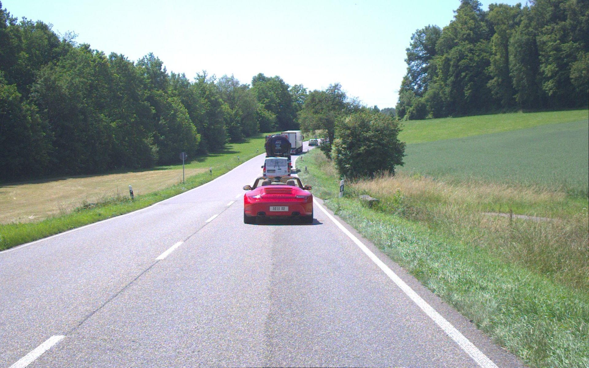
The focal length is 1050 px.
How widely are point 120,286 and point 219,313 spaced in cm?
307

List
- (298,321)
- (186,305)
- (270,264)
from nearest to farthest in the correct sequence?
(298,321) < (186,305) < (270,264)

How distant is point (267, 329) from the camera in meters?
10.0

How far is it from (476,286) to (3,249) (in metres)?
12.1

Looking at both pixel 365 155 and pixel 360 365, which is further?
pixel 365 155

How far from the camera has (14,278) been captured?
15.7m

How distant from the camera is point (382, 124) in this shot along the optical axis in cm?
7526

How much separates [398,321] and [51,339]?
3.43m

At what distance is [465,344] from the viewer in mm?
9287

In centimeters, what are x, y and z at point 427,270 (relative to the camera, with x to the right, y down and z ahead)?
(193, 128, 1505)

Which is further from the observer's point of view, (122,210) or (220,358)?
(122,210)

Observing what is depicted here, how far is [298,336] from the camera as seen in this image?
31.9ft

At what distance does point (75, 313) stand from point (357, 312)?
3.07 meters

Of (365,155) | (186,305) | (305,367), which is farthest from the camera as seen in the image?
(365,155)

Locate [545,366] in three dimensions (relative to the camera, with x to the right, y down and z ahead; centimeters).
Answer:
(191, 140, 792)

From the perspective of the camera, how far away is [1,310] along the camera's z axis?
39.2ft

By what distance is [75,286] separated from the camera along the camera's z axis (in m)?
14.3

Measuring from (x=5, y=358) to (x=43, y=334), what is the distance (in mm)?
1248

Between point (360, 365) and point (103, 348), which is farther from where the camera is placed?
point (103, 348)

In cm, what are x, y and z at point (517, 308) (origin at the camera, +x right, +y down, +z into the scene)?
(219, 123, 1022)

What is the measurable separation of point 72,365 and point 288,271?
301 inches

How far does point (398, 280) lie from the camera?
1452 cm

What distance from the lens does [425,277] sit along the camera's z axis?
1439 cm
